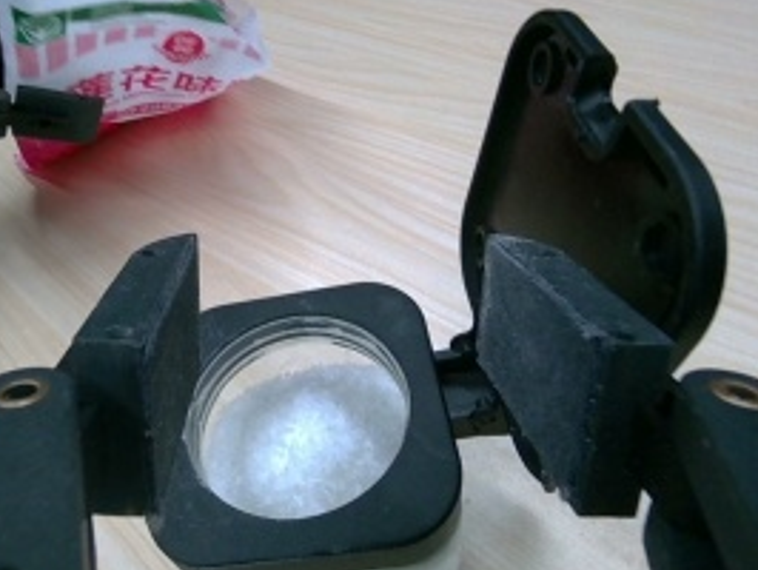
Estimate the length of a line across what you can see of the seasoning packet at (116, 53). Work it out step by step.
Actual span ≈ 12.9 cm
Edge pixels: (4, 49), (266, 59)
Span in pixels = √((266 − 4)² + (59 − 49)²) = 262 px
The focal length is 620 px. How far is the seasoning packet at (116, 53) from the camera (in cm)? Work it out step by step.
Depth = focal length × actual span / span in pixels = 620 × 12.9 / 262 = 30.5 cm
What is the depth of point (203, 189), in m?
0.359
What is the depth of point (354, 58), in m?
0.430
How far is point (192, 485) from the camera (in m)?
0.144
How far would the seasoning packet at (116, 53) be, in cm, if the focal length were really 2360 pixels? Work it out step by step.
Depth = focal length × actual span / span in pixels = 2360 × 12.9 / 262 = 116.2 cm
